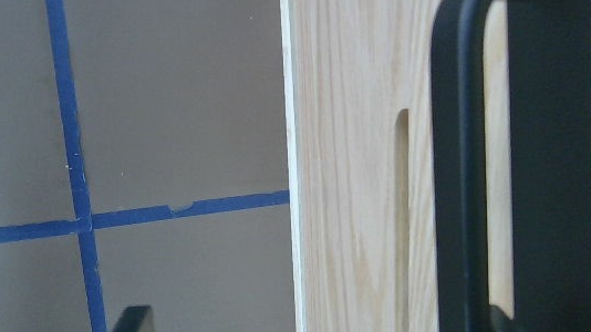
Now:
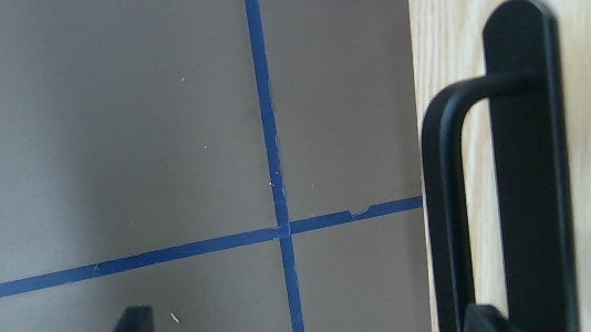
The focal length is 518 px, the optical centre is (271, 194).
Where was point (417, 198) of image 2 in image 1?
[251, 196]
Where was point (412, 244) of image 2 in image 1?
[245, 249]
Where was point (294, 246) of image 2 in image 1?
[97, 243]
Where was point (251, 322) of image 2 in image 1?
out of view
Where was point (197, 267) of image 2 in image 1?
out of view
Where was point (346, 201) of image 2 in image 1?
[165, 195]
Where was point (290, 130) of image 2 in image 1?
[94, 104]
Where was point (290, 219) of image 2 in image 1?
[92, 211]
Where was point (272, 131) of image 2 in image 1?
[71, 103]
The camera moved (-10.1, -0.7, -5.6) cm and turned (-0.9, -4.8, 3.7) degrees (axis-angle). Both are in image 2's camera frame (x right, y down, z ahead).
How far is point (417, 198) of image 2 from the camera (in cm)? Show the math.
In image 1: (251, 196)
Lens distortion: small
Corrected for the turn = (251, 196) rotated by (0.9, 4.8, -3.7) degrees = (294, 188)
Shift in x = 294 - 417 = -123 px
Pixels from centre = 294 - 271 = 23 px
Depth = (focal length * move right - pixels from centre * move ahead) / shift = (518 * (-10.1) - 23 * (-5.6)) / (-123) = (-5231.8 - (-128.8)) / (-123) = -5103 / (-123) = 41.5 cm
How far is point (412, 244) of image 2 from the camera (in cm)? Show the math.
In image 1: (245, 249)
Lens distortion: small
Corrected for the turn = (245, 249) rotated by (0.9, 4.8, -3.7) degrees = (292, 241)
Shift in x = 292 - 412 = -120 px
Pixels from centre = 292 - 271 = 21 px
Depth = (focal length * move right - pixels from centre * move ahead) / shift = (518 * (-10.1) - 21 * (-5.6)) / (-120) = (-5231.8 - (-117.6)) / (-120) = -5114.2 / (-120) = 42.6 cm
